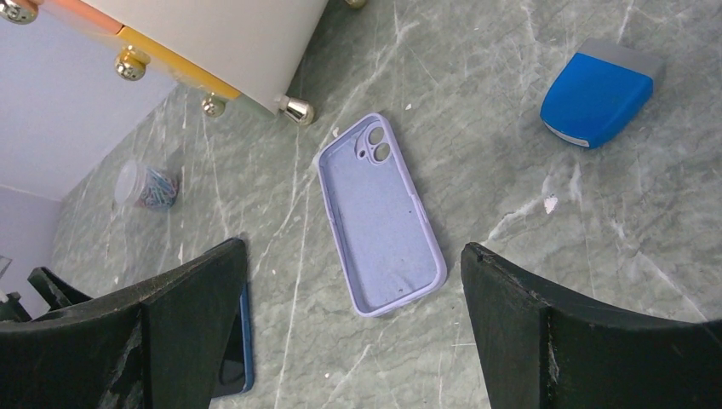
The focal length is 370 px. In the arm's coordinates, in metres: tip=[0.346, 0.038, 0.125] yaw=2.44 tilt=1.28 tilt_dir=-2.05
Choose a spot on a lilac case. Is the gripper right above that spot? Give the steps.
Lilac case: at (383, 221)
Where the gripper would land: (467, 279)
Offset right in the picture ≈ -0.060 m
Offset up in the picture ≈ 0.048 m
Picture right, in the arm's axes = (cos(yaw), sin(yaw)) = (cos(2.44), sin(2.44)) = (-0.764, 0.645)
Picture up, in the arm's axes = (-sin(yaw), cos(yaw)) = (-0.645, -0.764)
Move = offset right × picture right + offset up × picture up = -0.060 × (-0.764, 0.645) + 0.048 × (-0.645, -0.764) = (0.015, -0.075) m
New position = tip + move = (0.346, 0.038) + (0.015, -0.075) = (0.361, -0.037) m
Length of the move = √(0.015² + (-0.075)²) = 0.076 m
Lined up (within 0.02 m)? 0.076 ≥ 0.02, so no
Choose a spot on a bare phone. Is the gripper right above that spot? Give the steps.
Bare phone: at (240, 362)
Where the gripper would land: (467, 279)
Offset right in the picture ≈ -0.216 m
Offset up in the picture ≈ -0.058 m
Picture right, in the arm's axes = (cos(yaw), sin(yaw)) = (cos(2.44), sin(2.44)) = (-0.764, 0.645)
Picture up, in the arm's axes = (-sin(yaw), cos(yaw)) = (-0.645, -0.764)
Move = offset right × picture right + offset up × picture up = -0.216 × (-0.764, 0.645) + (-0.058) × (-0.645, -0.764) = (0.202, -0.095) m
New position = tip + move = (0.346, 0.038) + (0.202, -0.095) = (0.548, -0.057) m
Length of the move = √(0.202² + (-0.095)²) = 0.223 m
Lined up (within 0.02 m)? 0.223 ≥ 0.02, so no
